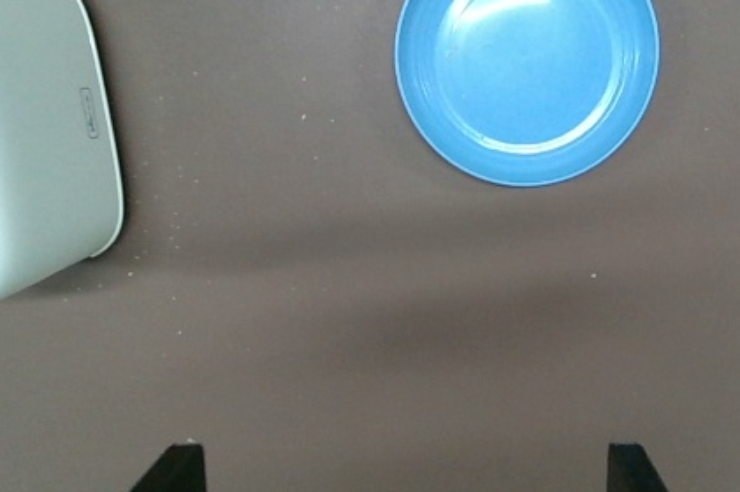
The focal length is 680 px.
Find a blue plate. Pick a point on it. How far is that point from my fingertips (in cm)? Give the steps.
Where the fingertips would meet: at (409, 458), depth ≈ 16.4 cm
Blue plate: at (526, 36), depth ≈ 52.4 cm
Forward = object depth − fingertip depth = 52.4 − 16.4 = 36.0 cm
Right of the fingertips ≈ 6.7 cm
Down from the fingertips ≈ -18.9 cm
Total distance = √(forward² + right² + down²) = √(36.0² + 6.7² + (-18.9)²) = 41.2 cm
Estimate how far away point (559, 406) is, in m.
0.594
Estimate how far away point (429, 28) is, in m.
0.517
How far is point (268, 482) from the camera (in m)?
0.607
